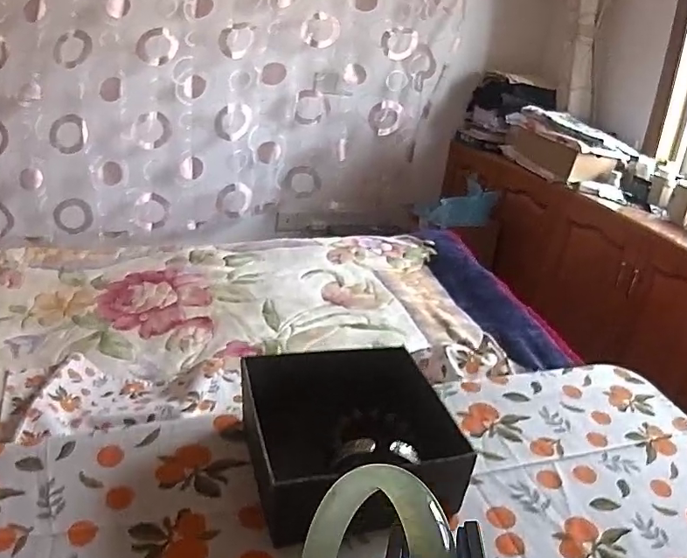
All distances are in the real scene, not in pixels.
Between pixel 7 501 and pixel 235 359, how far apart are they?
0.651 meters

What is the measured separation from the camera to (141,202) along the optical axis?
201.7 centimetres

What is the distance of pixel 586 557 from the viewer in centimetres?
29.5

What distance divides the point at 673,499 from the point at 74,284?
1.247 meters

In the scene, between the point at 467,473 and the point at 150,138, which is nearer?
the point at 467,473

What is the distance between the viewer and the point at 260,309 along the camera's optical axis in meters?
1.151

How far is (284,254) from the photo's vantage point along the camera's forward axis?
1.412m

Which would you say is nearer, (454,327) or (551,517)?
(551,517)

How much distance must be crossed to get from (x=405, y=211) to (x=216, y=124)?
0.903 metres

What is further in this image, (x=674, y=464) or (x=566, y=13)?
(x=566, y=13)

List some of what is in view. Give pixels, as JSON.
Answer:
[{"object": "square black box", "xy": [362, 445]}, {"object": "pale green bangle", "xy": [371, 511]}]

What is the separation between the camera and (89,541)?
0.280m

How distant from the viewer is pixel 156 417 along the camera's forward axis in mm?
745

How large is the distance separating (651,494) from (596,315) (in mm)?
1388

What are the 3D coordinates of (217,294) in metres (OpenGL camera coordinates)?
(-0.284, -0.026, -1.192)

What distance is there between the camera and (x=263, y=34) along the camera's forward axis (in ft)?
6.288

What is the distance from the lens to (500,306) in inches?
50.14

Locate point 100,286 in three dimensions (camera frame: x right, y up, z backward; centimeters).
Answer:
(-57.4, 0.9, -118.6)
